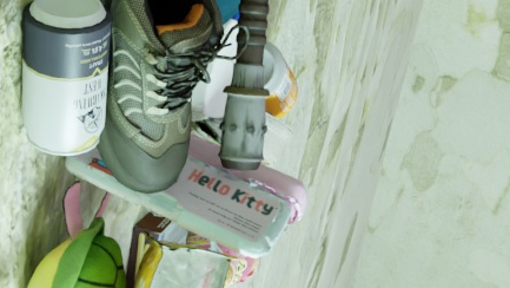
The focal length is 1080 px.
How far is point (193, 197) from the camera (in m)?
0.94
